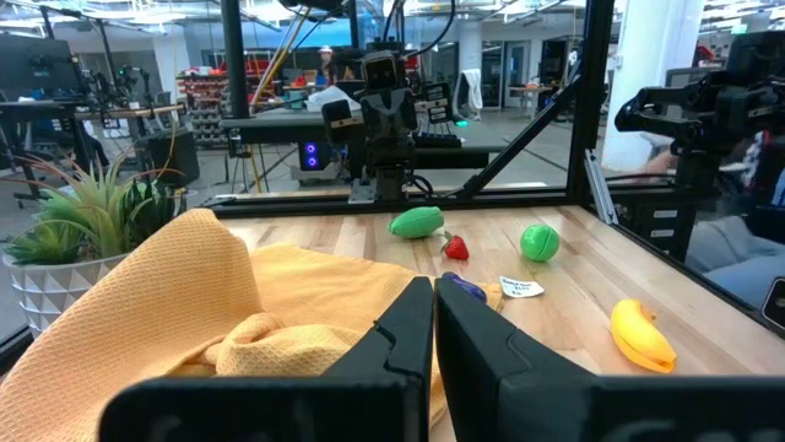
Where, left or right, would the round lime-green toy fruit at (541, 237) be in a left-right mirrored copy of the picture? left
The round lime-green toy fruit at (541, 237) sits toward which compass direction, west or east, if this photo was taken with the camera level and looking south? west
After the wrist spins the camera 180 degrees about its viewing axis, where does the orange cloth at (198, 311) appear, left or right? right
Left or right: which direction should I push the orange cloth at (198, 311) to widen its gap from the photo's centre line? left
